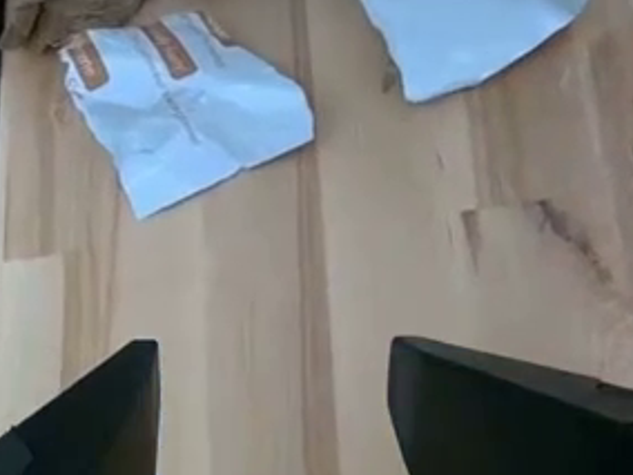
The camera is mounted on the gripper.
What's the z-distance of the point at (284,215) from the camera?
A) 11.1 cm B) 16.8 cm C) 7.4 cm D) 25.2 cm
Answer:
D)
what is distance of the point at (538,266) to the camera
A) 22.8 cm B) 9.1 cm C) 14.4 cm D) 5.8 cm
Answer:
A)
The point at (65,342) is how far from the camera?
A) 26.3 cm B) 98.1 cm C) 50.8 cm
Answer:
A)
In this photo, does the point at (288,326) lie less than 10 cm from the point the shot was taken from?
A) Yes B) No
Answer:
B)
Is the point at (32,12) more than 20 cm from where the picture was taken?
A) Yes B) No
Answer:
A)
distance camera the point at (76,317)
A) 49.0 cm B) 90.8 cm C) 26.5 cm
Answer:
C)
